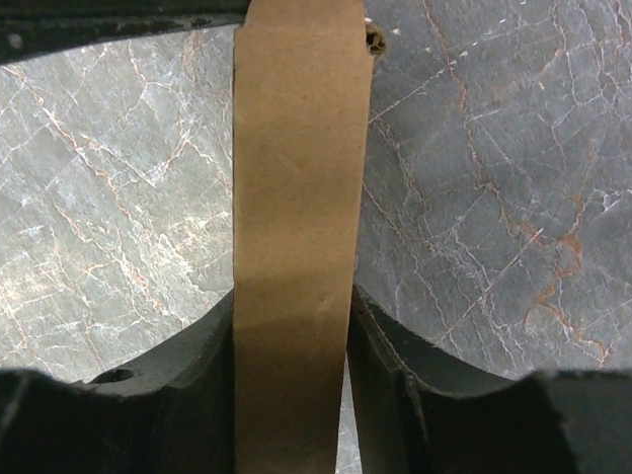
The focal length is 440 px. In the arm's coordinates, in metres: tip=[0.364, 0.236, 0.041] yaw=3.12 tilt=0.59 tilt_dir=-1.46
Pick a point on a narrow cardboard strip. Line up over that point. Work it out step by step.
Narrow cardboard strip: pixel (302, 56)
Where the gripper would land: (297, 293)
Error right in the image ≈ 0.007 m
Error up in the image ≈ 0.069 m
Image right, in the arm's axes = (cos(yaw), sin(yaw)) = (cos(3.12), sin(3.12)) = (-1.000, 0.022)
Image up, in the arm's axes = (-sin(yaw), cos(yaw)) = (-0.022, -1.000)
Move = error right · image right + error up · image up = 0.007 · (-1.000, 0.022) + 0.069 · (-0.022, -1.000) = (-0.009, -0.069) m
New position = tip + move = (0.364, 0.236) + (-0.009, -0.069) = (0.355, 0.167) m
Distance to move = √((-0.009)² + (-0.069)²) = 0.070 m
Lined up already (within 0.02 m)? 0.070 ≥ 0.02, so no
